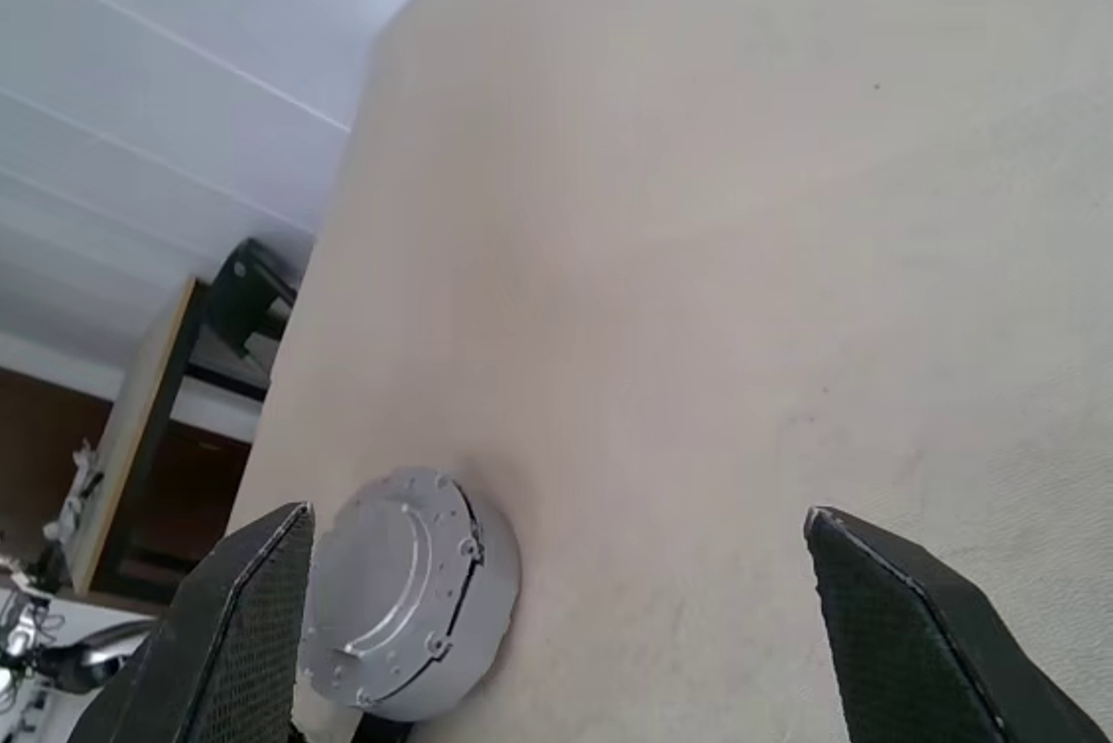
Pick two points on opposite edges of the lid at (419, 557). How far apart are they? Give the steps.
True span ~ 9.7 cm
Edge pixels: (378, 715), (443, 471)
Span in the image = sqrt((443 - 378)**2 + (715 - 471)**2) = 253 px
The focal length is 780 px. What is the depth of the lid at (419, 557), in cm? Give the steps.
Distance = focal length * true span / span in the image = 780 * 9.7 / 253 = 29.9 cm
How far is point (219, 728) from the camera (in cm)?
6.9
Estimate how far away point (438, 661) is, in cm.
27.9
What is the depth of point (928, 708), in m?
0.07
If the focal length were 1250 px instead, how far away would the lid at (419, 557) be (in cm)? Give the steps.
Distance = focal length * true span / span in the image = 1250 * 9.7 / 253 = 47.9 cm
